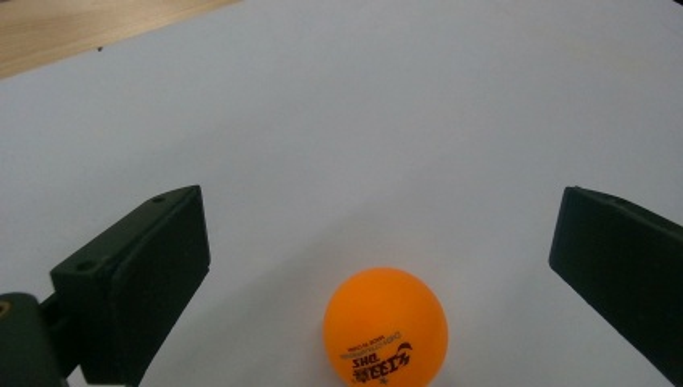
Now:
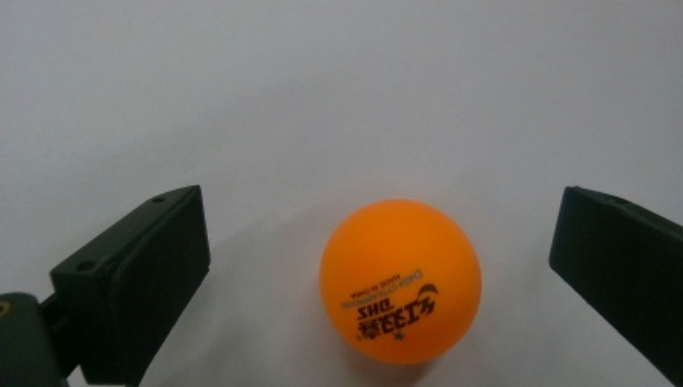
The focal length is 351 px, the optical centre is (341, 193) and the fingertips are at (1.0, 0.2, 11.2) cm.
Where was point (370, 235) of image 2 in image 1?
[362, 301]
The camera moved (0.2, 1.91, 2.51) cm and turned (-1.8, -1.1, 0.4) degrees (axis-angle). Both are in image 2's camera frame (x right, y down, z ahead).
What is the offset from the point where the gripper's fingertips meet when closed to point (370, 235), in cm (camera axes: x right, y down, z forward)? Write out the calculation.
Same point in image 1: (362, 301)
Lens distortion: small
Without the rotation = (362, 301) rotated by (1.8, 1.1, -0.4) degrees = (369, 289)
Parallax in y = 289 − 235 = 54 px
Pixels from centre = 289 − 193 = 96 px
Depth = (focal length × move down − pixels from centre × move ahead) ÷ parallax = (351 × 1.91 − 96 × 2.51) ÷ 54 = (670.41 − 240.96) ÷ 54 = 429.45 ÷ 54 = 8.0 cm
Right of the camera = (x − centre x) × depth ÷ focal length = (370 − 341) × 8.0 ÷ 351 = 0.7 cm
Down from the camera = (y − centre y) × depth ÷ focal length = (235 − 193) × 8.0 ÷ 351 = 1.0 cm
From the fingertips = (right, down, depth) − fingertips = (0.7, 1.0, 8.0) − (1.0, 0.2, 11.2) = (-0.3, 0.8, -3.2) cm
Between the fingers? maybe
